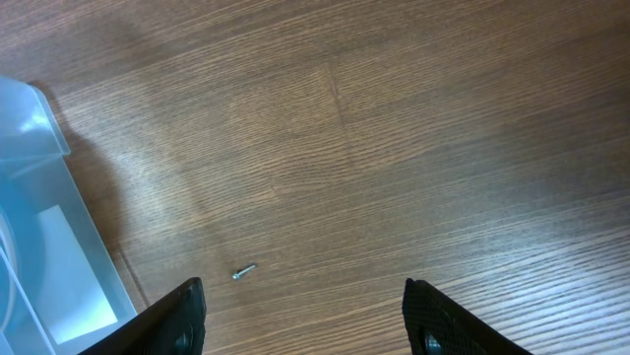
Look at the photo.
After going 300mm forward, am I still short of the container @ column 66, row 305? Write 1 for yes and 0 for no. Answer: 0
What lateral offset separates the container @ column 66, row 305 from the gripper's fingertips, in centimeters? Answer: Left by 23.5cm
